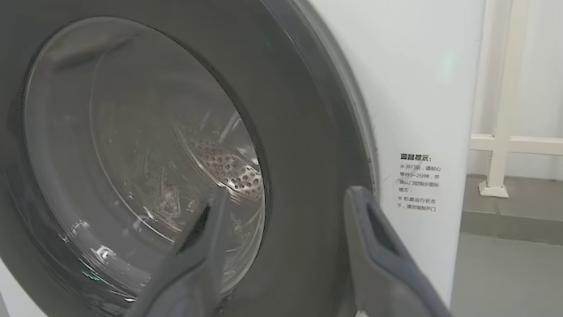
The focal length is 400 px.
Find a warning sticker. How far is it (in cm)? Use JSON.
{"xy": [417, 188], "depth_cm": 30.1}
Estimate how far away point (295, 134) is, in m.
0.275
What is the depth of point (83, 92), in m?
0.419
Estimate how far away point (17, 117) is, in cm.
42.2
